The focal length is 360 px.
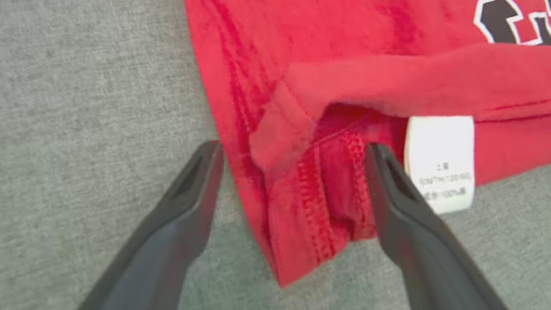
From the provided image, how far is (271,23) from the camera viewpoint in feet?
0.426

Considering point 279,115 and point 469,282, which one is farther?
point 279,115

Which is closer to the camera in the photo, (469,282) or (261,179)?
(469,282)

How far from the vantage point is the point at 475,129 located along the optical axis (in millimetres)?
127

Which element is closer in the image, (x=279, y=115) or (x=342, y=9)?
(x=279, y=115)

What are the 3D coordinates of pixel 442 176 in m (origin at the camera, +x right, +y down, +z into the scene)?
(0.054, 0.007, 0.114)

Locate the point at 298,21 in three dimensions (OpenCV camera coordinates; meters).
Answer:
(0.009, -0.051, 0.133)

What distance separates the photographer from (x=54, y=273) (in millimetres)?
100

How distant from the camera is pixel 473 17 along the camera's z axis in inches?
6.16

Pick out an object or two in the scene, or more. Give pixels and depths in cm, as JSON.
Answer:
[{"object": "label", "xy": [440, 164], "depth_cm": 11.4}]

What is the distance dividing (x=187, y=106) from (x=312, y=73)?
4.4 cm

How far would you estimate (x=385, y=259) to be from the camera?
126 mm

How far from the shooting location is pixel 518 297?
13.9 centimetres

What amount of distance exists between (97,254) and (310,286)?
0.214ft

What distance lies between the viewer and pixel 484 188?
5.62 inches

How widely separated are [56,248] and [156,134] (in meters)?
0.042

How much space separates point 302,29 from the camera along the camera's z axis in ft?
0.435
